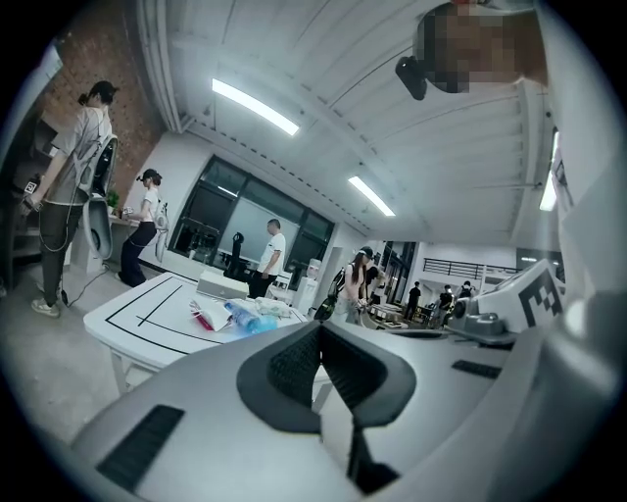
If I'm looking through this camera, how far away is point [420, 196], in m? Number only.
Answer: 2.26
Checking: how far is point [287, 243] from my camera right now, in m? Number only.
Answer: 3.61
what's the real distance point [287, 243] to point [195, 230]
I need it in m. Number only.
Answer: 2.04
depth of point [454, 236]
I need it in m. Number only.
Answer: 2.84
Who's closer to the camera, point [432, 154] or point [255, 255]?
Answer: point [432, 154]
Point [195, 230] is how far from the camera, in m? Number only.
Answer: 2.43
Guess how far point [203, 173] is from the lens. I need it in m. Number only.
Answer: 2.36
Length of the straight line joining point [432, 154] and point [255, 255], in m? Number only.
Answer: 3.60
